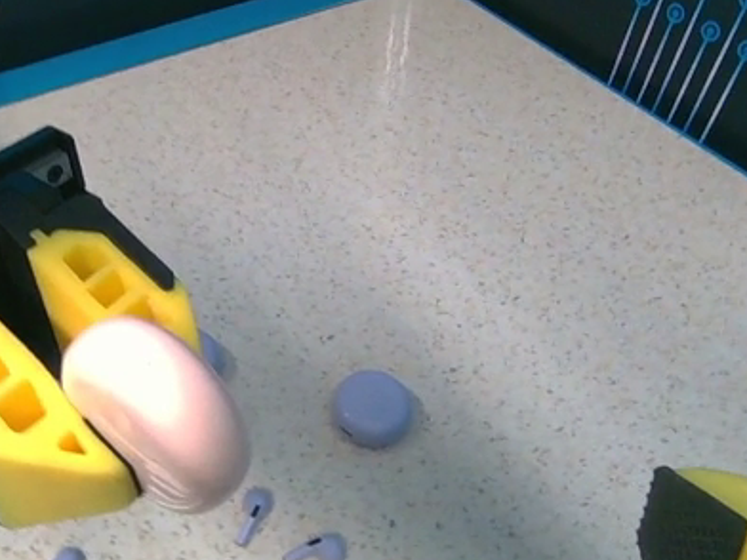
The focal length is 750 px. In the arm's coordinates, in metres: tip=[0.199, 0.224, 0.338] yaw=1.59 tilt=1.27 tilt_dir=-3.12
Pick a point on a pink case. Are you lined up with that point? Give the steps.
Pink case: pixel (155, 414)
Going straight down, the gripper lands: below the image
Gap right in the image ≈ -0.024 m
Gap up in the image ≈ 0.039 m
Image right, in the arm's axes = (cos(yaw), sin(yaw)) = (cos(1.59), sin(1.59)) = (-0.019, 1.000)
Image up, in the arm's axes = (-sin(yaw), cos(yaw)) = (-1.000, -0.019)
Move = gap right × image right + gap up × image up = -0.024 × (-0.019, 1.000) + 0.039 × (-1.000, -0.019) = (-0.039, -0.025) m
Target = tip + move = (0.199, 0.224) + (-0.039, -0.025) = (0.160, 0.199) m
Distance to move = √((-0.039)² + (-0.025)²) = 0.046 m
Lined up (within 0.02 m)? 0.046 ≥ 0.02, so no
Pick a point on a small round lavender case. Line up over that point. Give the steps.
Small round lavender case: pixel (374, 408)
Going straight down, the gripper lands: below the image
Gap right in the image ≈ 0.061 m
Gap up in the image ≈ 0.216 m
Image right, in the arm's axes = (cos(yaw), sin(yaw)) = (cos(1.59), sin(1.59)) = (-0.019, 1.000)
Image up, in the arm's axes = (-sin(yaw), cos(yaw)) = (-1.000, -0.019)
Move = gap right × image right + gap up × image up = 0.061 × (-0.019, 1.000) + 0.216 × (-1.000, -0.019) = (-0.217, 0.057) m
Target = tip + move = (0.199, 0.224) + (-0.217, 0.057) = (-0.018, 0.281) m
Distance to move = √((-0.217)² + 0.057²) = 0.224 m
Lined up before moving (within 0.02 m)? 0.224 ≥ 0.02, so no
